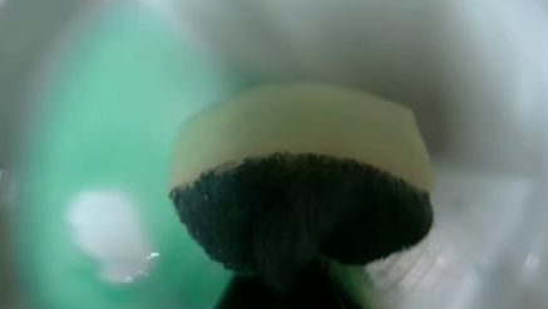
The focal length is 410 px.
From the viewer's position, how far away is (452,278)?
0.142m

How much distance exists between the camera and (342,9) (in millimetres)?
100

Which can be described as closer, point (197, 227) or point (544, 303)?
point (197, 227)

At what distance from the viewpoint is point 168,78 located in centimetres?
9.0

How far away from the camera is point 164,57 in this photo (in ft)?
0.292

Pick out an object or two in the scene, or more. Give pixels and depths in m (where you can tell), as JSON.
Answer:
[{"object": "green film", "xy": [94, 190]}, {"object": "sponge", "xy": [300, 196], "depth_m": 0.078}]

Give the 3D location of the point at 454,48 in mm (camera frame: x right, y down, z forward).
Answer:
(52, -31, 114)

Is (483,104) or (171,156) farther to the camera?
(483,104)

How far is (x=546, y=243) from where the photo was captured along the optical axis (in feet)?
0.515

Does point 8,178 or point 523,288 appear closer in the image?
point 8,178

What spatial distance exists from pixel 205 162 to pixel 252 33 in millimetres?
32

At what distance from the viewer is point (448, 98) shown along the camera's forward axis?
0.392 ft

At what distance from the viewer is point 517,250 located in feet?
0.502

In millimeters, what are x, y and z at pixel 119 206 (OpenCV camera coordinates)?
(-35, 12, 94)

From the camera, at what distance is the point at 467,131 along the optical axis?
0.414ft

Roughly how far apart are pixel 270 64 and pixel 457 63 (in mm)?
58

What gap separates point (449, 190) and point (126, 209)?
3.86 inches

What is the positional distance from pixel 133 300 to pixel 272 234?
1.81 inches
